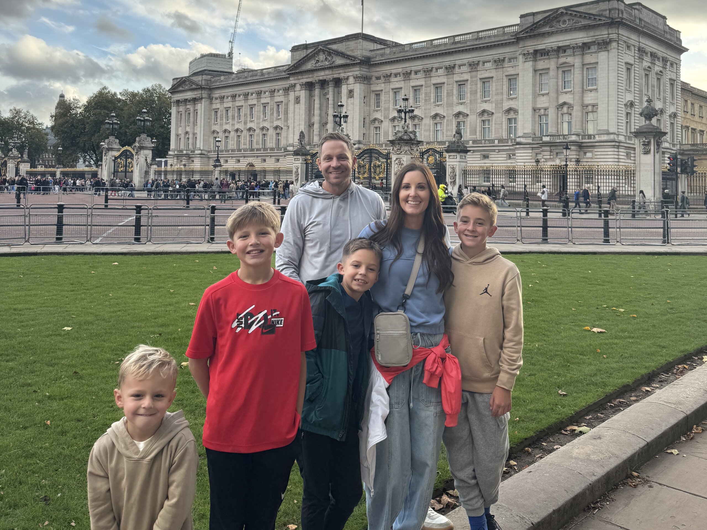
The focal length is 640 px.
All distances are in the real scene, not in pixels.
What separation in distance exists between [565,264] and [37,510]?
1311 cm

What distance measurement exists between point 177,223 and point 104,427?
16.8 meters

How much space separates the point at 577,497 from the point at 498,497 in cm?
59

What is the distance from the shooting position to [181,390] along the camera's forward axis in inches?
231

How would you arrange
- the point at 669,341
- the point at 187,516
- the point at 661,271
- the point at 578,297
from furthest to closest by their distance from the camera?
the point at 661,271 > the point at 578,297 > the point at 669,341 > the point at 187,516

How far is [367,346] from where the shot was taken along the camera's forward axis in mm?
3457

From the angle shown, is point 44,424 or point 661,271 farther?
point 661,271

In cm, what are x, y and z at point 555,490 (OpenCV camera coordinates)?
(131, 146, 416)

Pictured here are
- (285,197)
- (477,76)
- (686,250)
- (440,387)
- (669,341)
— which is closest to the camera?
(440,387)

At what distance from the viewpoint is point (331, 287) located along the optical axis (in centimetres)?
333

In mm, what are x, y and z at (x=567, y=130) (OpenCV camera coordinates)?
(20419, -12826, 61438)

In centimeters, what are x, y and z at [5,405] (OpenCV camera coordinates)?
(-288, 116, 533)

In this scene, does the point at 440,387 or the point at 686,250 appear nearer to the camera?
the point at 440,387

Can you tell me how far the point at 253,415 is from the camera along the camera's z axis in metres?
3.10

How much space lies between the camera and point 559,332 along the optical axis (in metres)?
8.36

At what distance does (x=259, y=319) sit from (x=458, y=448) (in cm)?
142

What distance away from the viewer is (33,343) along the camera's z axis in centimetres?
706

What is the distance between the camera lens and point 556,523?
4.00 meters

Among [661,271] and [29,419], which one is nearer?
[29,419]

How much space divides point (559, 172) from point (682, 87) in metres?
43.5

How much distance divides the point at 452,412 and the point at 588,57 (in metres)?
63.9

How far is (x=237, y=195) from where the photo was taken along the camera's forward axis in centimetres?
5003

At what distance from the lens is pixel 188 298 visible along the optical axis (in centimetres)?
988
